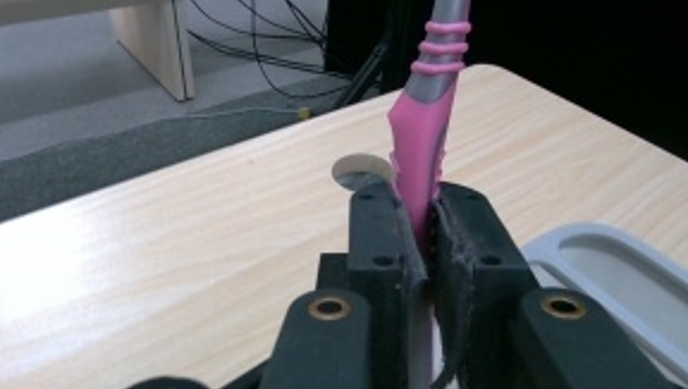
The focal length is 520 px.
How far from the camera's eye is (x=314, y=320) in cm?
6.8

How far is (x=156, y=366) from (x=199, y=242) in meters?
0.09

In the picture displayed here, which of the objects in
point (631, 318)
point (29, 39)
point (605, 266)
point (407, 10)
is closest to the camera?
point (631, 318)

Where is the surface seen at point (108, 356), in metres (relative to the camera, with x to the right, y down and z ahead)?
(-0.116, 0.081, 0.263)

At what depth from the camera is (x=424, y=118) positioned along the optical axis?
90 mm

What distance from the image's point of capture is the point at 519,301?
7.4cm

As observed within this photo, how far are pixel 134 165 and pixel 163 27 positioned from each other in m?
0.43

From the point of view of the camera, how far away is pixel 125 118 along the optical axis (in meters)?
1.57

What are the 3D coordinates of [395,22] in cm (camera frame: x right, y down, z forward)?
(12.7, -42.0, 125.2)

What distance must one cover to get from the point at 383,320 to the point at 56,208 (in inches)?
12.82

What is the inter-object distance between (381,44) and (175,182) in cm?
106.7

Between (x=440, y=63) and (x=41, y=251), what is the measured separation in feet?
0.99

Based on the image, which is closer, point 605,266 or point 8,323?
point 605,266

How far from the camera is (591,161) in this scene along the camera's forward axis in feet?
1.40

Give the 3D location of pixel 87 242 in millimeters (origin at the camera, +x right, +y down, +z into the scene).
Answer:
(-155, 29, 320)

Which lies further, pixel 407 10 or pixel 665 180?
pixel 407 10

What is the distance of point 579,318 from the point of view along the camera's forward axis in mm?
67

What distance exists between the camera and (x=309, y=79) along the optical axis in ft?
5.78

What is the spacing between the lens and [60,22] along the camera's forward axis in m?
2.05

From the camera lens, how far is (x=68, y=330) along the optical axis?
273 millimetres

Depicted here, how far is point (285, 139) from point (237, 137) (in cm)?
114.2

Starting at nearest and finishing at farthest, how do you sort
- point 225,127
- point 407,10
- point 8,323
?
point 8,323 < point 407,10 < point 225,127

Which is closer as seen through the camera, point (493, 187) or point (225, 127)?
point (493, 187)
